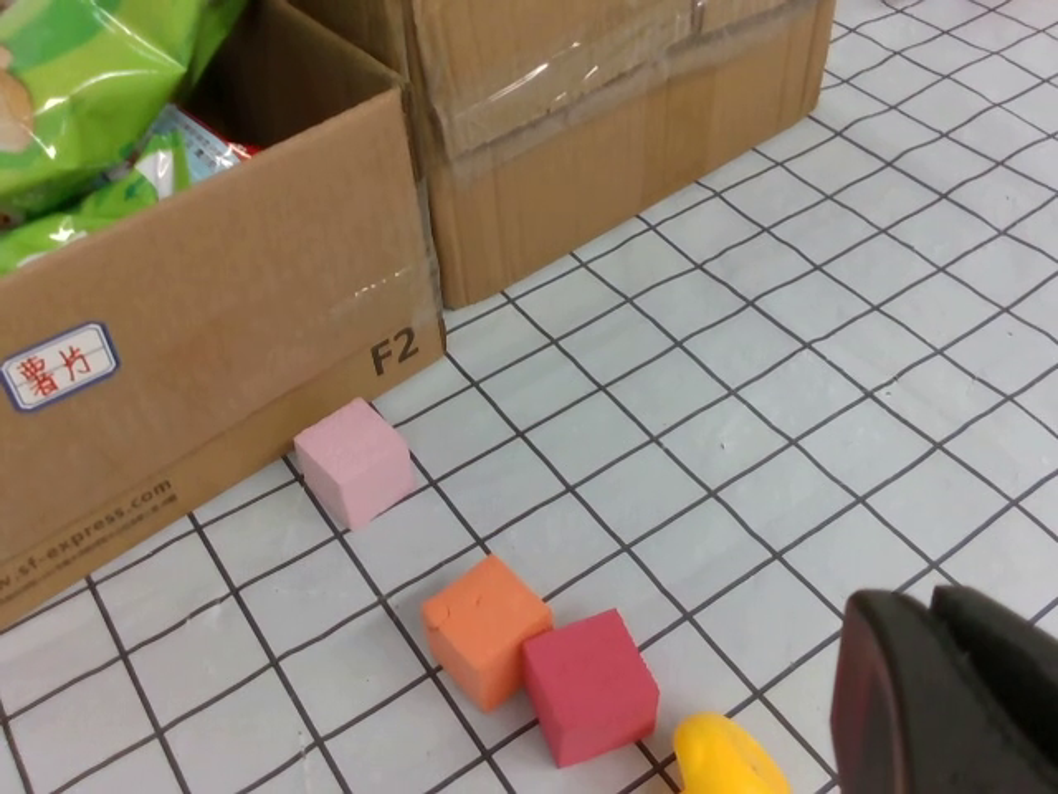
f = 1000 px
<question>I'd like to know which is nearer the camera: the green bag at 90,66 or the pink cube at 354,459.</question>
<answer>the green bag</answer>
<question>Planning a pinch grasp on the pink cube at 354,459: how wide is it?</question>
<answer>~5 cm</answer>
